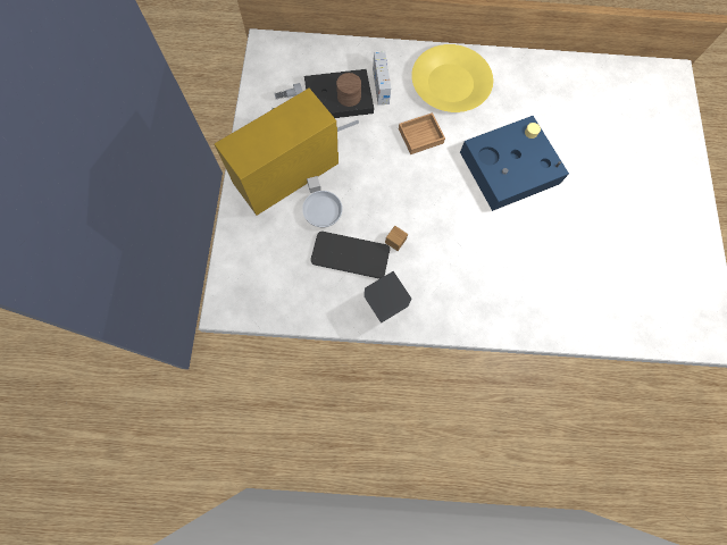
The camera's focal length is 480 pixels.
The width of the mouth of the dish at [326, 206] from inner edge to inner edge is 0.074 m.
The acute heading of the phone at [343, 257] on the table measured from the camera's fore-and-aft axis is 83°.
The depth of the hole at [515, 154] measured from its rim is 0.016 m.
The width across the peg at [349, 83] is 0.050 m.
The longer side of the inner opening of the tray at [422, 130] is 0.069 m.
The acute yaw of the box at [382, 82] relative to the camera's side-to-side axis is 83°.
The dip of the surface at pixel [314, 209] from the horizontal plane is 1°.
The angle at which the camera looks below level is 72°.
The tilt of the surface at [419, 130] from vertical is 89°.
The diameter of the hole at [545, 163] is 0.022 m.
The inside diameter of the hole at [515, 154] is 0.021 m.
